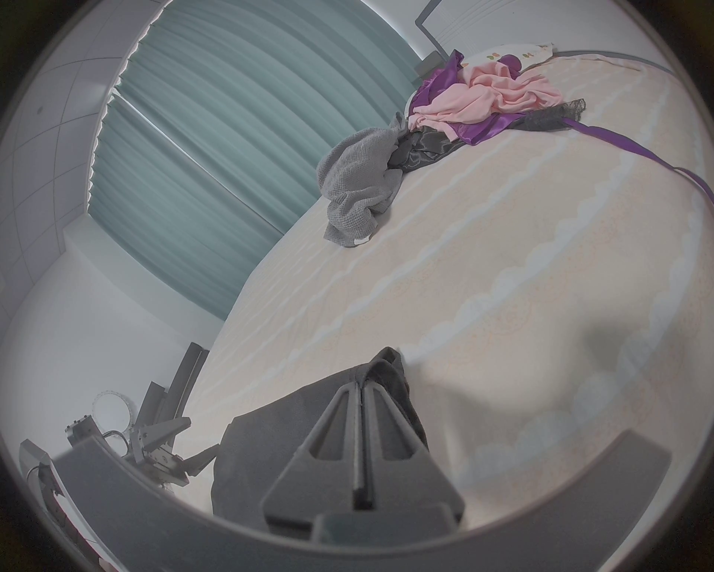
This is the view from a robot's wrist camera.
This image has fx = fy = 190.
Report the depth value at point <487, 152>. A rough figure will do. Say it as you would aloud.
eighteen centimetres
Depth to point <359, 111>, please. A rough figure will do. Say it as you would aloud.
one hundred three centimetres
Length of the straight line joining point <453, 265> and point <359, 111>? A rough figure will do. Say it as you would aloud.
one hundred forty-seven centimetres
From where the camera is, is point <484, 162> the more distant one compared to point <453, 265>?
yep
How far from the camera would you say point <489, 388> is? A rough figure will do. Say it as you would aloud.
eight centimetres
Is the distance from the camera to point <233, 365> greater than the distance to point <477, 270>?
yep
